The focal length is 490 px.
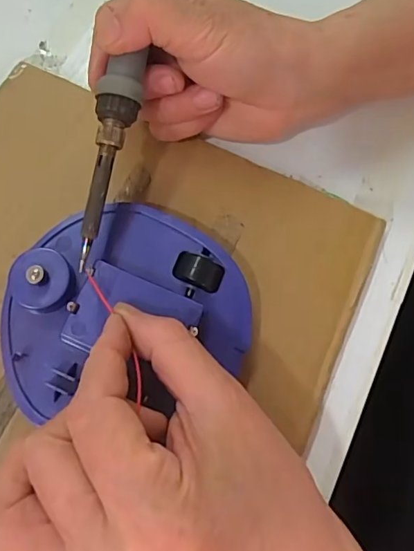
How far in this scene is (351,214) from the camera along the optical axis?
0.861 ft

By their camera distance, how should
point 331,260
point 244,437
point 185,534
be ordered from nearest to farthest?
1. point 185,534
2. point 244,437
3. point 331,260

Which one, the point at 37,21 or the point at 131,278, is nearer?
the point at 131,278

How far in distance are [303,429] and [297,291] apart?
62 millimetres

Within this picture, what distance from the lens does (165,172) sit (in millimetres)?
258

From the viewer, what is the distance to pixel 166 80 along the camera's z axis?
0.219m

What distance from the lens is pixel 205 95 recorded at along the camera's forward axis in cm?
22.6

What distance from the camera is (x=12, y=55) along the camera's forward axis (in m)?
0.273

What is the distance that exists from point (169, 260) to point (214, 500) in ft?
0.349

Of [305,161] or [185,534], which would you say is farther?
[305,161]

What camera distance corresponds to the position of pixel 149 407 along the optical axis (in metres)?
0.193

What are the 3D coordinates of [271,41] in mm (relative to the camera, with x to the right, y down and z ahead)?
(29, -107, 208)

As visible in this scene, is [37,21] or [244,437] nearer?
[244,437]

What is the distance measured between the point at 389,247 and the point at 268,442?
13.2 centimetres

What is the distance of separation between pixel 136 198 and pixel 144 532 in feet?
0.510

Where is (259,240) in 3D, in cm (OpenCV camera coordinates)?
(2.6, -2.1, 25.4)

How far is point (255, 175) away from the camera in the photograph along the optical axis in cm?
26.3

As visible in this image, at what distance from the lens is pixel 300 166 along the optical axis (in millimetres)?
270

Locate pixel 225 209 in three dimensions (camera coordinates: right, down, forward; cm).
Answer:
(0.9, -3.8, 25.7)

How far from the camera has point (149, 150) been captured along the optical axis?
0.259m

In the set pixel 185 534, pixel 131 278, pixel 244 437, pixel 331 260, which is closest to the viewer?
pixel 185 534

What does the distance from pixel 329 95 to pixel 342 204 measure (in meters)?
0.060

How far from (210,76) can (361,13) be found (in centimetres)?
8.6
